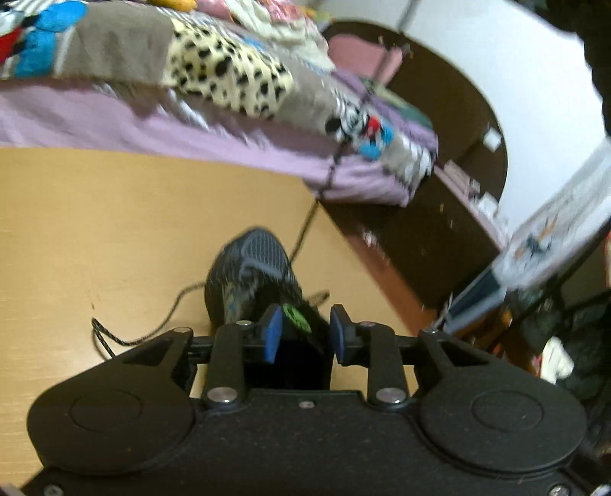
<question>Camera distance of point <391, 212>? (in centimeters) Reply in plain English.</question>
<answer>136.4 cm or so.</answer>
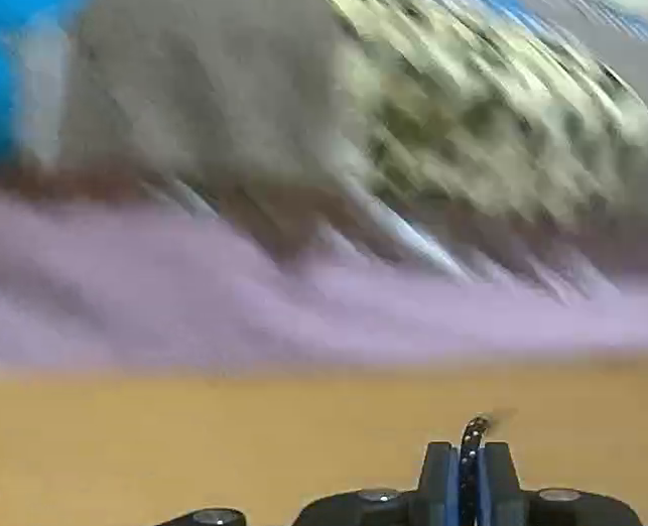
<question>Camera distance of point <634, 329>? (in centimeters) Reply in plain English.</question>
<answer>68.6 cm or so.</answer>
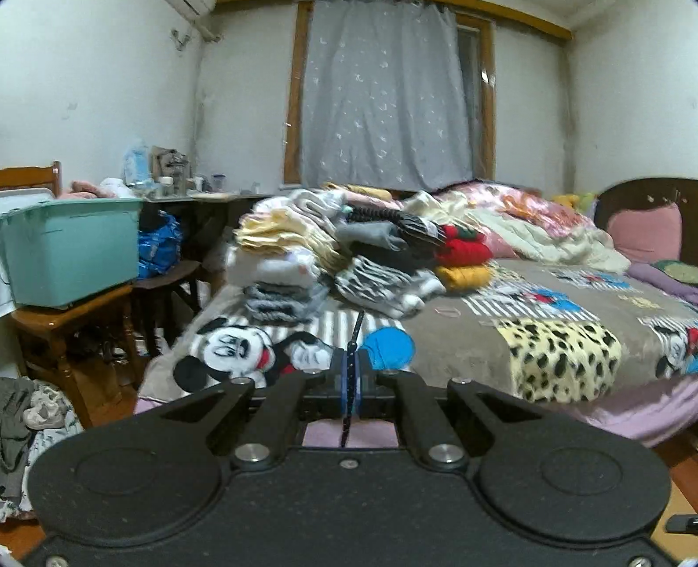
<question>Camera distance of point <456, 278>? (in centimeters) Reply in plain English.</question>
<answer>73.2 cm or so.</answer>
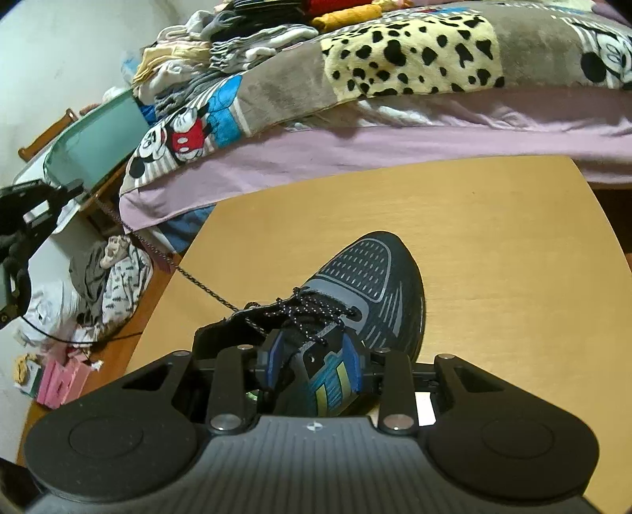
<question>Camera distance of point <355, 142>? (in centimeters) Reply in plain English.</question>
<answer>47.3 cm or so.</answer>
